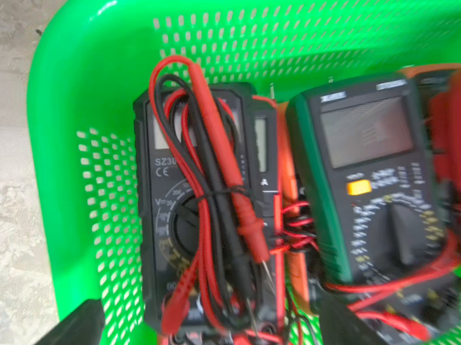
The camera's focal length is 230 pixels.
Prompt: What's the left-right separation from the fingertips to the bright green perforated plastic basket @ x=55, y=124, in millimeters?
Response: Close to 75 millimetres left.

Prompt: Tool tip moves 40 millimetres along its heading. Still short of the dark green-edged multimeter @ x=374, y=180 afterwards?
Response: yes

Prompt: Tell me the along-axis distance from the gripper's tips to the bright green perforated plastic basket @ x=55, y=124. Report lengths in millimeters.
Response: It's 46 millimetres.

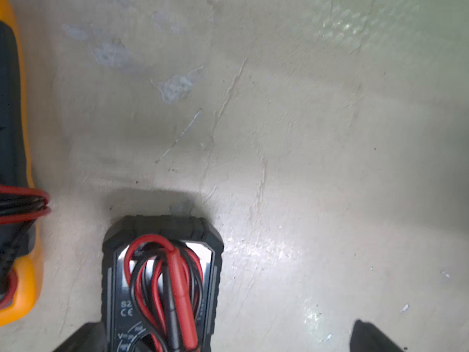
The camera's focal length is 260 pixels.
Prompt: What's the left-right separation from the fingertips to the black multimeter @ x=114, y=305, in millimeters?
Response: Close to 61 millimetres left.

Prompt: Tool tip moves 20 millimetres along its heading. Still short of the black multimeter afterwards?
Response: yes

